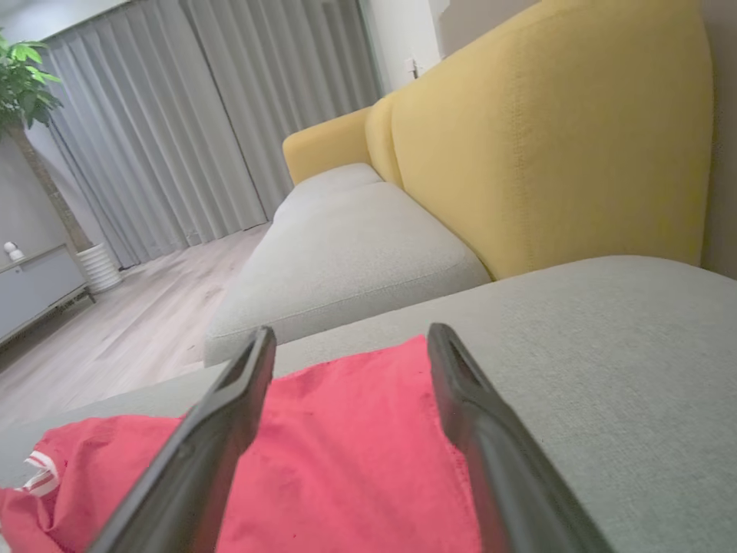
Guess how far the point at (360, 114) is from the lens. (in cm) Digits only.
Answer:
282.9
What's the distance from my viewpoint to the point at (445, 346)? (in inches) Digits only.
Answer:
3.9
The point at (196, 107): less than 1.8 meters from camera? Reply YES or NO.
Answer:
NO.
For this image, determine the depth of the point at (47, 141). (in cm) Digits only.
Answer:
333.4
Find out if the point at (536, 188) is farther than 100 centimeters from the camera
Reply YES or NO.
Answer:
NO.
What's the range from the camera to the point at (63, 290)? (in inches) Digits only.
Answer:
100.5
